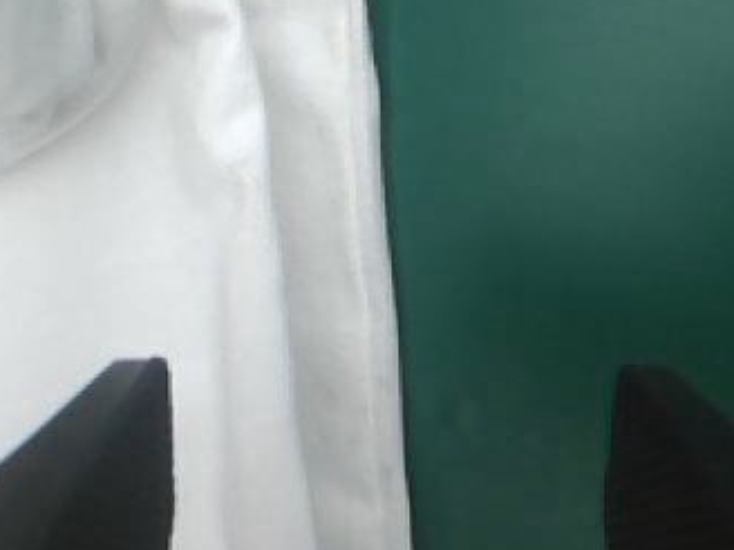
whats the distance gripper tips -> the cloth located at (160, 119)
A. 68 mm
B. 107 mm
B
